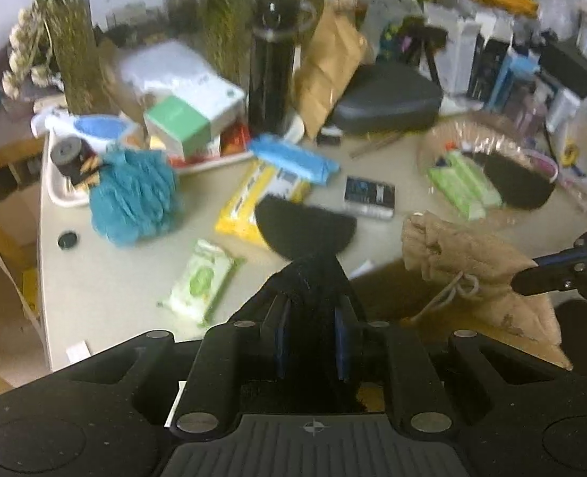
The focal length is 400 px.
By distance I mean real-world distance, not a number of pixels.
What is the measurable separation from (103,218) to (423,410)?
460 millimetres

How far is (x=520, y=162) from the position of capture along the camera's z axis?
0.608 meters

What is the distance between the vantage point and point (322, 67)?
0.602 m

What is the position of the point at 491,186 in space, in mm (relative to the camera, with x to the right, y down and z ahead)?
(311, -79, 561)

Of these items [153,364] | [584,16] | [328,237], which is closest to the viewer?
[153,364]

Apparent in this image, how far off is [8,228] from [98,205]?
68.2cm

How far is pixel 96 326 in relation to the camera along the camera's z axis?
42.7cm

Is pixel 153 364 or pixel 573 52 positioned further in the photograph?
pixel 573 52

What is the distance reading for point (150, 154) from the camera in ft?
1.488

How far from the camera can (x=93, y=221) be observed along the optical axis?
1.485 ft

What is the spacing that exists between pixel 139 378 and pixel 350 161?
0.582 m

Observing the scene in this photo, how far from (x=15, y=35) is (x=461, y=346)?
47.4 centimetres

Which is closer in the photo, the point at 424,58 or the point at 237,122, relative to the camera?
the point at 237,122

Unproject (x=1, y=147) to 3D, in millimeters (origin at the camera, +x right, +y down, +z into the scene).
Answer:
(-671, -192, 700)

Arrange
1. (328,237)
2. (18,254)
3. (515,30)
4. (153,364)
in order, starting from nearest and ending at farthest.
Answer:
(153,364), (328,237), (515,30), (18,254)

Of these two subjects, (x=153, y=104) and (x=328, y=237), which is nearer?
(x=328, y=237)

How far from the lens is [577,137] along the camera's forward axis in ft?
1.909

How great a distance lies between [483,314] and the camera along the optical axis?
0.747 feet

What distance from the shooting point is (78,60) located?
52.4cm

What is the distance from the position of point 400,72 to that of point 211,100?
0.351m

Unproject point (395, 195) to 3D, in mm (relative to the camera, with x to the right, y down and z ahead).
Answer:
(155, -65, 585)

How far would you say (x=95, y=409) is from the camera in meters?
0.061

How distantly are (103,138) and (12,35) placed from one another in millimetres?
252
